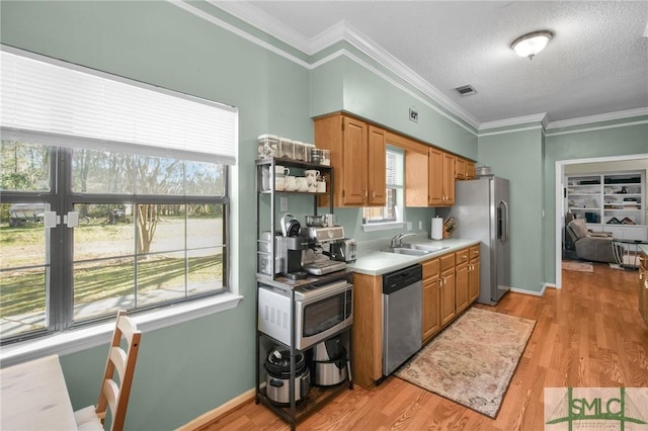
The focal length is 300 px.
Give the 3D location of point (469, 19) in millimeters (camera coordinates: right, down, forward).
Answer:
(1118, -1507, 2340)

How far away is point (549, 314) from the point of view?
3.92m

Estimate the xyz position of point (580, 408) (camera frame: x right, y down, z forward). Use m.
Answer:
(1.79, 1.34, 2.12)

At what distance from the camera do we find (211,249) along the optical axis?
7.08 feet

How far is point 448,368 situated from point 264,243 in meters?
1.92

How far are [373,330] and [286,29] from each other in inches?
96.6

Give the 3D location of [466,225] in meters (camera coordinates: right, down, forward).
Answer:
(2.09, 0.14, 4.47)

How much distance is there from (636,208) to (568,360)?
862 centimetres

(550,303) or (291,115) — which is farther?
(550,303)

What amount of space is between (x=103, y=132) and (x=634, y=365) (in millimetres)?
4356

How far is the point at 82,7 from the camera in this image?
4.95 feet

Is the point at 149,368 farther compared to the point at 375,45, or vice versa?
the point at 375,45

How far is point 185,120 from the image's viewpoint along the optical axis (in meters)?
1.92

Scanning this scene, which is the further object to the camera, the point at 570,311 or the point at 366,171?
the point at 570,311

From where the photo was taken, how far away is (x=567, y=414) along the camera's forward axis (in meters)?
2.06

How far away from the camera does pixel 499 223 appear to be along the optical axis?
435cm

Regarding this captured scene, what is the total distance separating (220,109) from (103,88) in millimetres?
664

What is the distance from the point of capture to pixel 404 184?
4090 mm

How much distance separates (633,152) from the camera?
4.49 metres

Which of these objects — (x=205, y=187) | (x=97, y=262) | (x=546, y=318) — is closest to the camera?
(x=97, y=262)

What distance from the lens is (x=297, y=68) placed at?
2.58m

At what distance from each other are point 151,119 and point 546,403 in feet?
10.6

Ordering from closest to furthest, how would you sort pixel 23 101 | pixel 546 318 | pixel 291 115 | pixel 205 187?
pixel 23 101 → pixel 205 187 → pixel 291 115 → pixel 546 318
